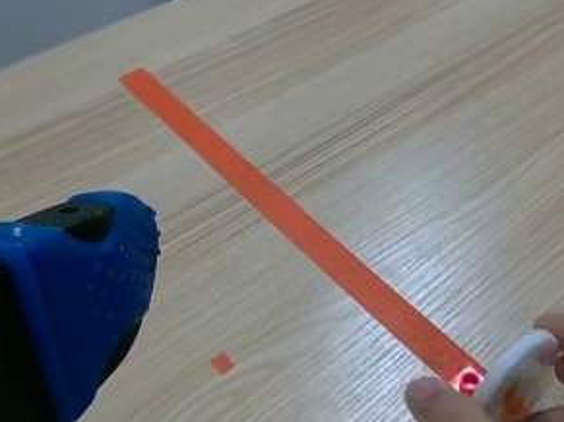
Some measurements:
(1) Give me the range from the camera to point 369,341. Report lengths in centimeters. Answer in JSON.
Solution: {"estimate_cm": 38.2}
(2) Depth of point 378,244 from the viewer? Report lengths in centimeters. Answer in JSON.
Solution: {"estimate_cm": 42.5}
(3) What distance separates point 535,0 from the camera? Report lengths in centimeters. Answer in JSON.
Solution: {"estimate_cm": 58.8}
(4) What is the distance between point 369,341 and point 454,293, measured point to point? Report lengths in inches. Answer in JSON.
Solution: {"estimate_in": 2.1}
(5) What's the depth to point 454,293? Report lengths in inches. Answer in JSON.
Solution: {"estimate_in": 15.6}
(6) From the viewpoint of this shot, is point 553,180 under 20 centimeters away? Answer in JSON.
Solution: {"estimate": false}
